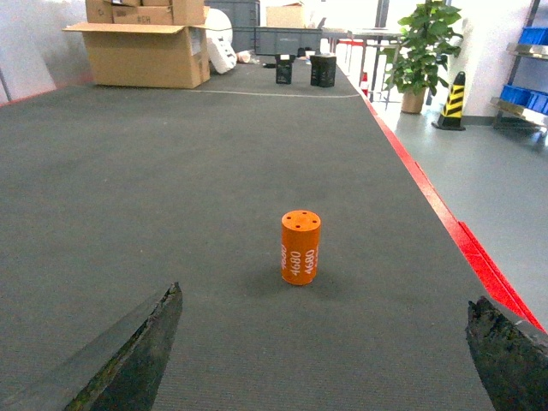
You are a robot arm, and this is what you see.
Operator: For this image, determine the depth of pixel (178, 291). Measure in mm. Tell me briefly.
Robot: Measured from the camera, pixel (178, 291) is 99 mm away.
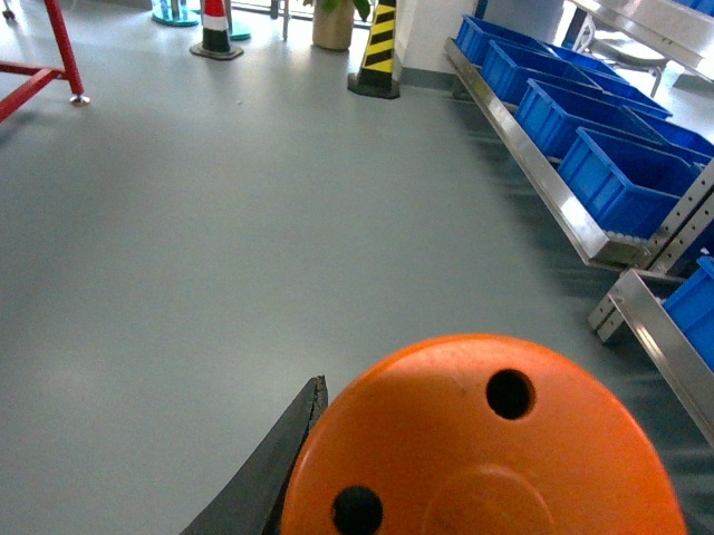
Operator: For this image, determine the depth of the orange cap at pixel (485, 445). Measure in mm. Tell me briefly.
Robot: Measured from the camera, the orange cap at pixel (485, 445) is 74 mm away.
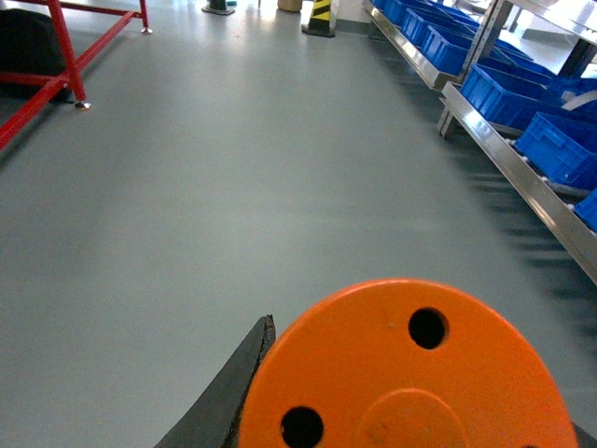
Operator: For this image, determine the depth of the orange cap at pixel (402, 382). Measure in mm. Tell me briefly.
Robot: Measured from the camera, the orange cap at pixel (402, 382) is 69 mm away.
